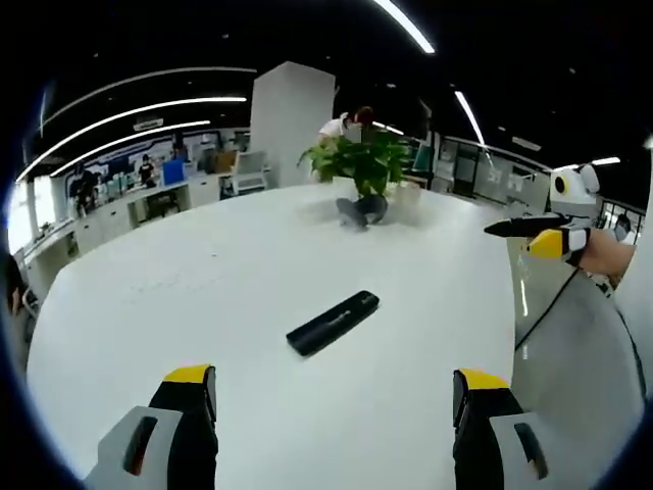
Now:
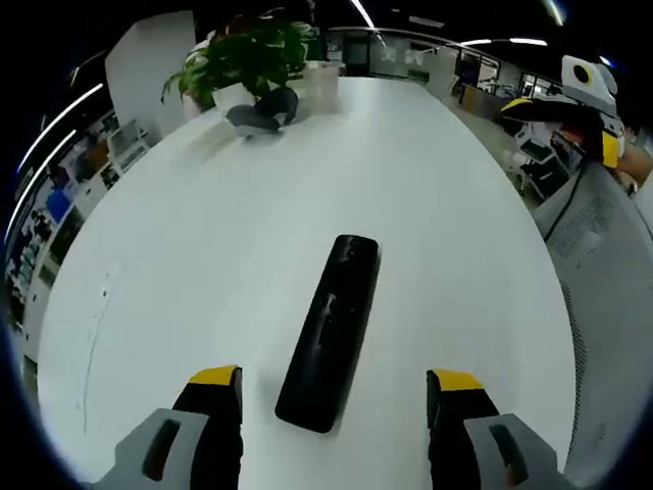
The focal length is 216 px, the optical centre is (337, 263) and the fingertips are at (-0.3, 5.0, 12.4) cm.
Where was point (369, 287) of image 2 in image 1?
[362, 318]
